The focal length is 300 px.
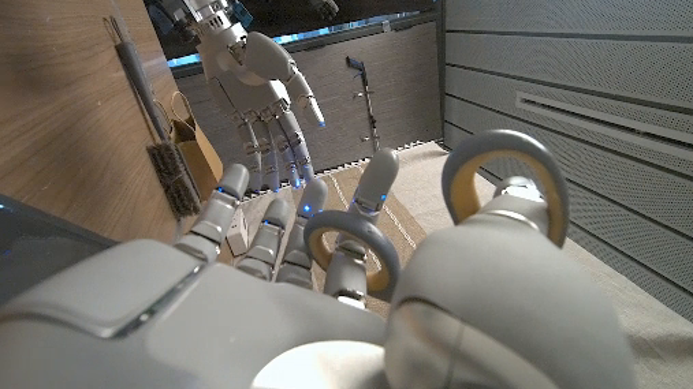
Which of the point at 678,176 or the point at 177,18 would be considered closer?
the point at 177,18

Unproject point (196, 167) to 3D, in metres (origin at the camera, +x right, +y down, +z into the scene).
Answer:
(-0.323, -0.053, 0.655)

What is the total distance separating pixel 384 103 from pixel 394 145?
0.296 meters

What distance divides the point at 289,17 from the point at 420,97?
1021 millimetres

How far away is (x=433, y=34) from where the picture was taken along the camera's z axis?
7.098 ft

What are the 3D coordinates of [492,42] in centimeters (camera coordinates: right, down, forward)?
(84.7, -80.8, 181.3)

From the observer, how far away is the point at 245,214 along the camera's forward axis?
3.487 feet

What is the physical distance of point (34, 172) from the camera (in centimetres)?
27.5

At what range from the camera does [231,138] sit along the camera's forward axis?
201.3 centimetres

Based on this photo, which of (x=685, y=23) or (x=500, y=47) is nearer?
(x=685, y=23)

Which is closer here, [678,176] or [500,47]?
[678,176]

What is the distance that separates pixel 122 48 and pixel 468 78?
2.013 metres

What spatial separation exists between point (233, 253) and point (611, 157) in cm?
156.0

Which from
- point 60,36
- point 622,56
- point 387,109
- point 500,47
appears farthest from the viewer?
point 387,109

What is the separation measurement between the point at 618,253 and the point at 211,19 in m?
1.764

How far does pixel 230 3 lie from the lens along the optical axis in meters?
0.366

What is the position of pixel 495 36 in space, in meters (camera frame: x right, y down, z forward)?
(0.848, -0.830, 1.784)

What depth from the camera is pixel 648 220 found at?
1.227 metres

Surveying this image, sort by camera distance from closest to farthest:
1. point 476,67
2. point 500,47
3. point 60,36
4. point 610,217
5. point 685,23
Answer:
point 60,36 → point 685,23 → point 610,217 → point 500,47 → point 476,67

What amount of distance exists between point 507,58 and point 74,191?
6.439 feet

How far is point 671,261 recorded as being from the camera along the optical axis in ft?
3.860

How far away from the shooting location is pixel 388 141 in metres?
2.286

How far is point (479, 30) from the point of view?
1.888 m
